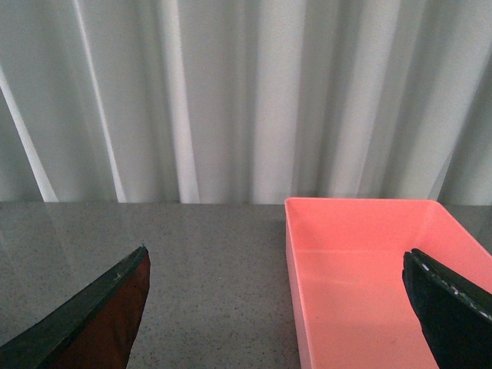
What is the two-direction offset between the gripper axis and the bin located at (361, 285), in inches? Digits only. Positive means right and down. 7, 12
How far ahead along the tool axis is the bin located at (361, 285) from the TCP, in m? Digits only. 0.26
